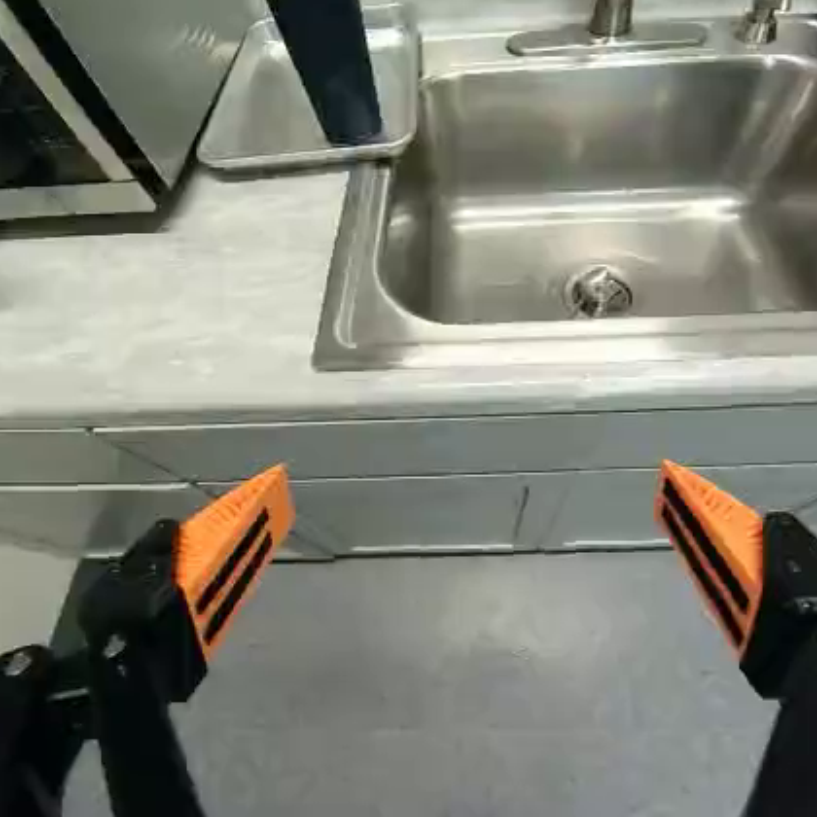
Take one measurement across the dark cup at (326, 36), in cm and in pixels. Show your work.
Actual span ≈ 7.3 cm
Edges: (287, 44), (363, 29)
Span in the image = √((363 - 287)² + (44 - 29)²) = 77 px
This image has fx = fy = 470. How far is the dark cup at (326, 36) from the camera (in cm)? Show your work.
Distance = focal length · actual span / span in the image = 470 · 7.3 / 77 = 44.6 cm
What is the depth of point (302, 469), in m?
0.493
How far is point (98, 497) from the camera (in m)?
0.573
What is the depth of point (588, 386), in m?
0.365
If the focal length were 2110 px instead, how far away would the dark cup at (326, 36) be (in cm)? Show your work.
Distance = focal length · actual span / span in the image = 2110 · 7.3 / 77 = 200.0 cm
